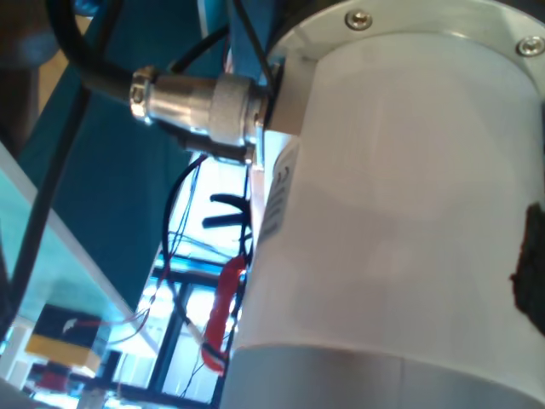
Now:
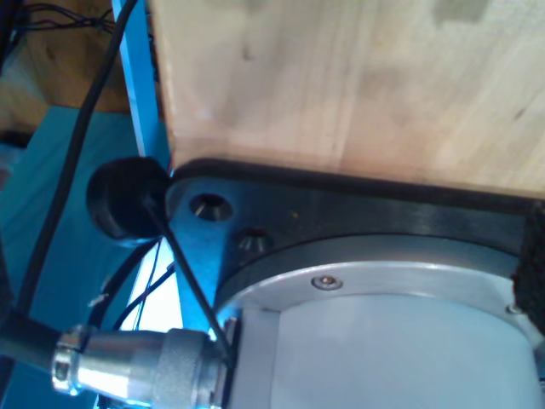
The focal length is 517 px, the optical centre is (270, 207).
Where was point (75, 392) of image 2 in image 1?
[149, 121]
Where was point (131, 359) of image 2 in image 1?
[192, 92]
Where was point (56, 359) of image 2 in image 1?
[133, 86]
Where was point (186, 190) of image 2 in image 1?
out of view
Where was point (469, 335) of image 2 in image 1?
[480, 67]
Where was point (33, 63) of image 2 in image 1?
out of view
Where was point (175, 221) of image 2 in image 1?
out of view
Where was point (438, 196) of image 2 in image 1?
out of view
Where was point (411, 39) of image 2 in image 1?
out of view
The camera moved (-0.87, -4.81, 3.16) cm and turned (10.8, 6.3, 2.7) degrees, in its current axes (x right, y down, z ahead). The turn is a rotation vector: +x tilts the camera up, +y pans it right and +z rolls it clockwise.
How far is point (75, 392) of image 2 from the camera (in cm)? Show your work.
Match in image 1: (149, 121)
Lens distortion: small
With the camera's turn undone = (149, 121) rotated by (-10.8, -6.3, -2.7) degrees = (87, 225)
Shift in y = 225 - 392 = -167 px
Pixels from centre = 225 - 207 = 18 px
Depth = (focal length * move down - pixels from centre * move ahead) / shift = (517 * (-4.81) - 18 * 3.16) / (-167) = (-2486.77 - 56.88) / (-167) = -2543.65 / (-167) = 15.2 cm
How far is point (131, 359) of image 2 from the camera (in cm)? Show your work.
Match in image 1: (192, 92)
Lens distortion: small
With the camera's turn undone = (192, 92) rotated by (-10.8, -6.3, -2.7) degrees = (132, 195)
Shift in y = 195 - 359 = -164 px
Pixels from centre = 195 - 207 = -12 px
Depth = (focal length * move down - pixels from centre * move ahead) / shift = (517 * (-4.81) - (-12) * 3.16) / (-164) = (-2486.77 - (-37.92)) / (-164) = -2448.85 / (-164) = 14.9 cm
